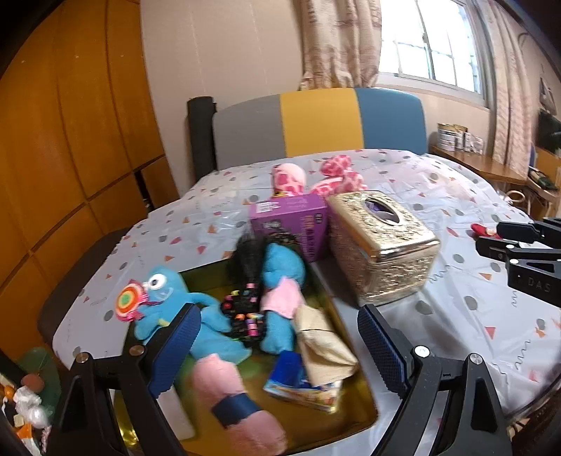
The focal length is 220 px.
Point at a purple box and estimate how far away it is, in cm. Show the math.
Pixel: (301, 216)
Edge pixels: (255, 233), (327, 226)
Size in the image = √((327 − 255)² + (233 − 226)²) = 72 px
Actual size ≈ 11.2 cm
Depth = focal length × actual size / size in the image = 220 × 11.2 / 72 = 34.2 cm
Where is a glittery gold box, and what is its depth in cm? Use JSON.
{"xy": [384, 249], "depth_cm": 21.9}
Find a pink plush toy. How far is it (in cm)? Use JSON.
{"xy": [223, 390], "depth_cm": 17.0}
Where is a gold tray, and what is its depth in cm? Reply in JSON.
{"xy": [310, 428], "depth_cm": 15.6}
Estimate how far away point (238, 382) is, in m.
0.184
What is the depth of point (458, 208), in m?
0.432
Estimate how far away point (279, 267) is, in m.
0.277
